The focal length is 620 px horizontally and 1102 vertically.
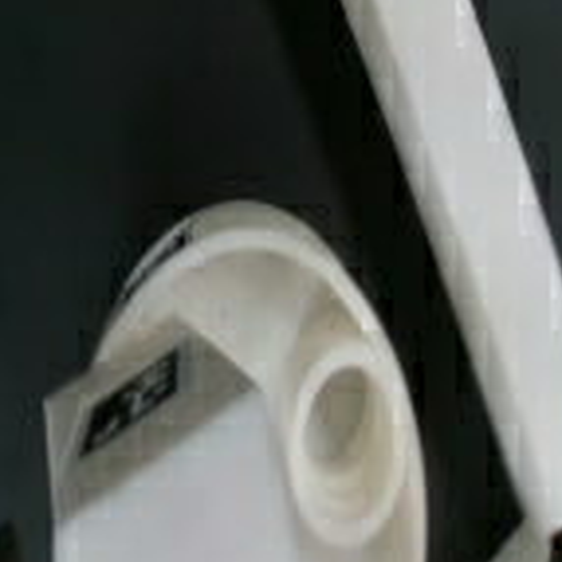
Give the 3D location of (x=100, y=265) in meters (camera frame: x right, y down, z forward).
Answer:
(-0.054, -0.003, 0.184)

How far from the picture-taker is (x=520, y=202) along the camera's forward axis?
17.1cm

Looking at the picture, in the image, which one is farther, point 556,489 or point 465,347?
point 465,347

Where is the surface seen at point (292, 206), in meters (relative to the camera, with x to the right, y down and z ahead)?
(0.004, -0.013, 0.190)

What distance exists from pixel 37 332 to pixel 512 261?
5.38 inches

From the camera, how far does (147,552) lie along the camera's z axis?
0.10 m

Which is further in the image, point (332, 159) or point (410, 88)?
point (332, 159)

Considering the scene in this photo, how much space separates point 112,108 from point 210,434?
0.324 feet

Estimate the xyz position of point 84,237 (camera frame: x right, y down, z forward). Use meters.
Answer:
(-0.059, -0.007, 0.182)

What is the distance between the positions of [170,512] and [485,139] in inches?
4.25

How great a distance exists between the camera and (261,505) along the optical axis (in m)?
0.10

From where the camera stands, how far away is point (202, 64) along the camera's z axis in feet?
0.60

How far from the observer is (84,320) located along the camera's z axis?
0.18 m

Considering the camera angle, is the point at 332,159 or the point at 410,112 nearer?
the point at 410,112

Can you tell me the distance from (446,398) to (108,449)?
128 mm

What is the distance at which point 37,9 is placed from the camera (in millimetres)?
173

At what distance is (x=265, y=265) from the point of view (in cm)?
18.4

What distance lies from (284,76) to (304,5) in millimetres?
13

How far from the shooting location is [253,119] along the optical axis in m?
0.19

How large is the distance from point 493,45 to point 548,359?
2.21 inches

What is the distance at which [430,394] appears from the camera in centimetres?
20.4
